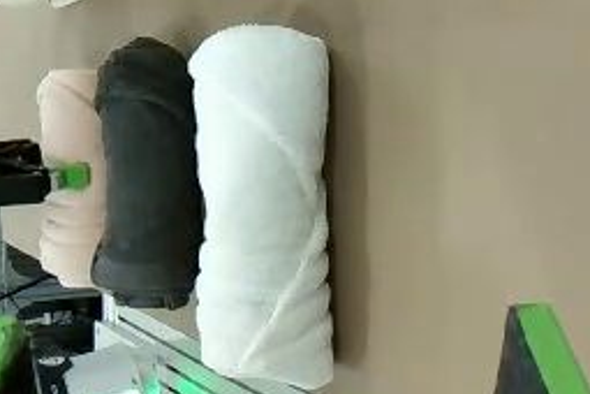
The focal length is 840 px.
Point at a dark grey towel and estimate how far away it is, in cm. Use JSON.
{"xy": [146, 260], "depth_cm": 62.7}
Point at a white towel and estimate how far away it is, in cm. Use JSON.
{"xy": [264, 323], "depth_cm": 46.6}
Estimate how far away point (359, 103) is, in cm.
49.7
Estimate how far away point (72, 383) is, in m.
1.090
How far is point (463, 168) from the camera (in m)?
0.423
